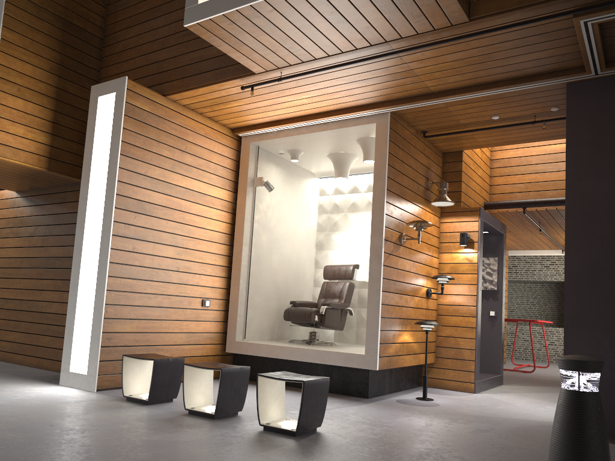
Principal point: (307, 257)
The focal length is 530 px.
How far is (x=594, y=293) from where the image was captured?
14.8 feet

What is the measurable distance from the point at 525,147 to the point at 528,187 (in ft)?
2.02

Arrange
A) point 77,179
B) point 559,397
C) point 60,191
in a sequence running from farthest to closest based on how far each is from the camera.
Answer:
point 60,191, point 77,179, point 559,397

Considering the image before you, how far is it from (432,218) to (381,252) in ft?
5.05

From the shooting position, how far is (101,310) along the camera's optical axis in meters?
5.05

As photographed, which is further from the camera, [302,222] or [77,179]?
[302,222]

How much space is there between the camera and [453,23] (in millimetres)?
3956

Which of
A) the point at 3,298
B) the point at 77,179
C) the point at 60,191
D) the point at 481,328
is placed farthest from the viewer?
the point at 481,328

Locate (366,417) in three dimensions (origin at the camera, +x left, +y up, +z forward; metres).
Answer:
(-0.50, -1.37, 4.53)

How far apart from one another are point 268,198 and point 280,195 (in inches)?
10.9

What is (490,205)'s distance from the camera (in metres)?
7.71

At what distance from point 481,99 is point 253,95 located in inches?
90.8

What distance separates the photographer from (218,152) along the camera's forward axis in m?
6.40

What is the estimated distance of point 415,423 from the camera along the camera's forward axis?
4.40m

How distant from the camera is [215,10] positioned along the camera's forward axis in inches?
159

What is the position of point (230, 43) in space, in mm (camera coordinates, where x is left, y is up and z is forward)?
(643, 1794, 4465)

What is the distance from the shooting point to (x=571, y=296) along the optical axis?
4601 millimetres

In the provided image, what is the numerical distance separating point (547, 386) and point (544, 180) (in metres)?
2.99

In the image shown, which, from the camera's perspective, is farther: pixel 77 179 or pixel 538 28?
pixel 77 179

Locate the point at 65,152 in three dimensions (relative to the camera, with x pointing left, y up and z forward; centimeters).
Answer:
(273, 119, 601)

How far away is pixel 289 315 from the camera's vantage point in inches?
267

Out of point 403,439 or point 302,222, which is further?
point 302,222

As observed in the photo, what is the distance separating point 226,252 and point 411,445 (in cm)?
361
